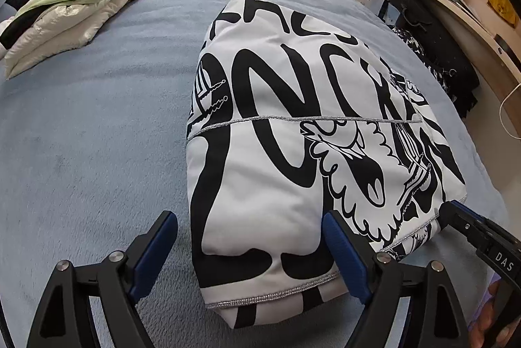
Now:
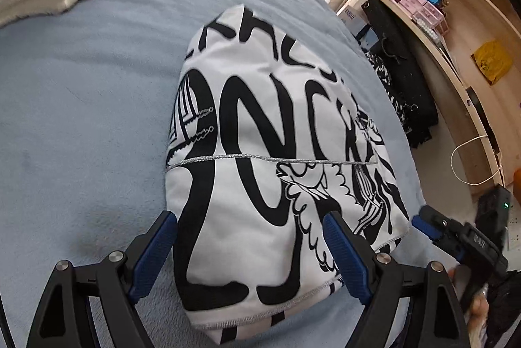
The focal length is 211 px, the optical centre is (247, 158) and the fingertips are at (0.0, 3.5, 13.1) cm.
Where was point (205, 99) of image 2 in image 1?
[217, 74]
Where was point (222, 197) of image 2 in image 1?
[239, 159]
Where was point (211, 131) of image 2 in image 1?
[226, 100]
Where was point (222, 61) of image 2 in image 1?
[231, 41]
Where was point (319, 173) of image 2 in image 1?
[352, 131]
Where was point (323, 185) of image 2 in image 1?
[359, 144]
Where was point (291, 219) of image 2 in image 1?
[319, 180]
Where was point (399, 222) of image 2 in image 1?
[454, 189]
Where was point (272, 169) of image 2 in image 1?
[295, 129]
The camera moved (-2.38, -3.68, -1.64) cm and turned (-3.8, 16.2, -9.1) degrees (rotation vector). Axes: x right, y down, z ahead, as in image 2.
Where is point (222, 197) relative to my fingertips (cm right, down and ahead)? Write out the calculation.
In image 1: (239, 159)
Lens distortion: small
Corrected for the turn = (239, 159) rotated by (3.8, -16.2, 9.1) degrees = (178, 138)
Shift in y = 138 − 197 = -59 px
Pixels from centre = 138 − 158 = -20 px
Depth = (focal length × move down − pixels from centre × move ahead) ÷ shift = (211 × (-3.68) − (-20) × (-1.64)) ÷ (-59) = (-776.48 − 32.8) ÷ (-59) = -809.28 ÷ (-59) = 13.7 cm
Right of the camera = (x − centre x) × depth ÷ focal length = (222 − 247) × 13.7 ÷ 211 = -1.6 cm
Down from the camera = (y − centre y) × depth ÷ focal length = (197 − 158) × 13.7 ÷ 211 = 2.5 cm
From the fingertips = (right, down, depth) − fingertips = (-1.6, 2.5, 13.7) − (0.0, 3.5, 13.1) = (-1.6, -1.0, 0.6) cm
Between the fingers? maybe
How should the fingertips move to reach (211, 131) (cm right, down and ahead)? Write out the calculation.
In image 1: (226, 100)
Lens distortion: small
Corrected for the turn = (226, 100) rotated by (3.8, -16.2, 9.1) degrees = (173, 72)
Shift in y = 72 − 131 = -59 px
Pixels from centre = 72 − 158 = -86 px
Depth = (focal length × move down − pixels from centre × move ahead) ÷ shift = (211 × (-3.68) − (-86) × (-1.64)) ÷ (-59) = (-776.48 − 141.04) ÷ (-59) = -917.52 ÷ (-59) = 15.6 cm
Right of the camera = (x − centre x) × depth ÷ focal length = (211 − 247) × 15.6 ÷ 211 = -2.7 cm
Down from the camera = (y − centre y) × depth ÷ focal length = (131 − 158) × 15.6 ÷ 211 = -2.0 cm
From the fingertips = (right, down, depth) − fingertips = (-2.7, -2.0, 15.6) − (0.0, 3.5, 13.1) = (-2.7, -5.5, 2.5) cm
Between the fingers? no
